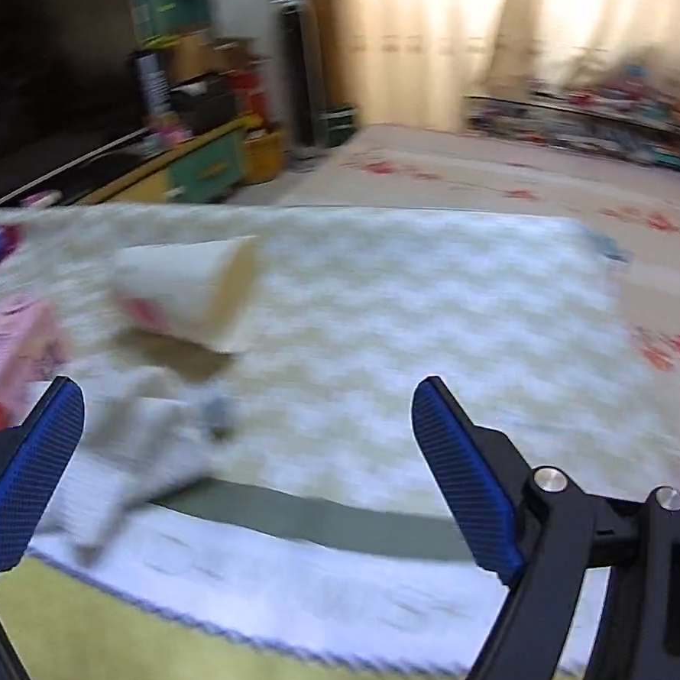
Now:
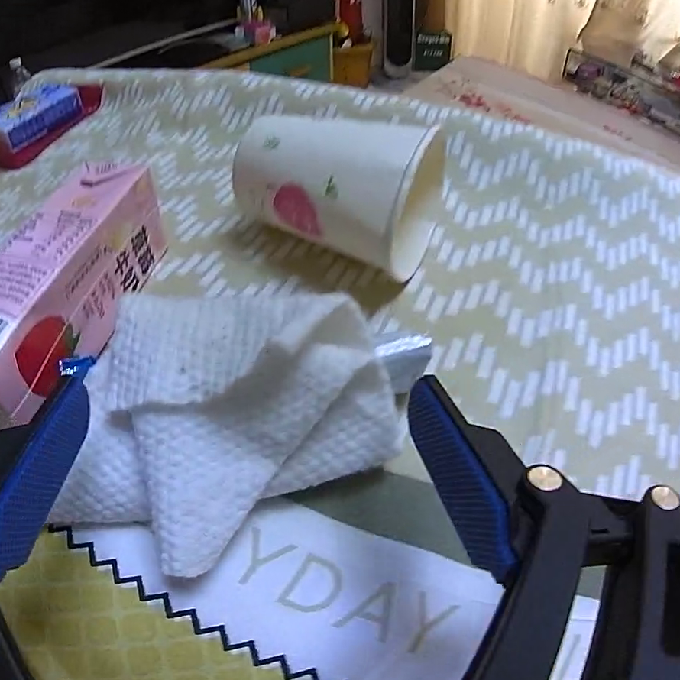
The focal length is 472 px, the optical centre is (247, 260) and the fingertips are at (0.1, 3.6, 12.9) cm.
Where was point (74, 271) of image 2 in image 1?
[5, 373]
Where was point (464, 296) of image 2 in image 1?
[283, 356]
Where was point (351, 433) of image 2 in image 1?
[178, 452]
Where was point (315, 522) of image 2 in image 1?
[172, 516]
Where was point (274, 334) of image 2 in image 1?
[115, 394]
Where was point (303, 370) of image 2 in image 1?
[139, 415]
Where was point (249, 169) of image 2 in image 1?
[120, 290]
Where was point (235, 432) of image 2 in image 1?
[106, 457]
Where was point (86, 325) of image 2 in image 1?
[16, 406]
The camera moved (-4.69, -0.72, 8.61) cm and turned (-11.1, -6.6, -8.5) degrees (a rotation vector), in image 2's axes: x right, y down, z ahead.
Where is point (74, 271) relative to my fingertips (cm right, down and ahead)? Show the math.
In image 1: (5, 373)
Lens distortion: too large to triangulate
Depth ≈ 16.2 cm
Right of the camera ≈ -6.2 cm
Down from the camera ≈ 0.4 cm
Offset = (right, down, depth) − fingertips = (-6.2, 0.4, 16.2) − (0.1, 3.6, 12.9) = (-6.3, -3.2, 3.3) cm
Would the fingertips close on that exact spot? no
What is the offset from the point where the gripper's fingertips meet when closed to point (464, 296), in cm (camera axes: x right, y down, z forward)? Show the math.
In image 1: (283, 356)
Lens distortion: too large to triangulate
Depth ≈ 18.8 cm
Right of the camera ≈ 9.4 cm
Down from the camera ≈ 1.6 cm
Offset = (right, down, depth) − fingertips = (9.4, 1.6, 18.8) − (0.1, 3.6, 12.9) = (9.3, -2.0, 5.9) cm
Would the fingertips close on that exact spot? no
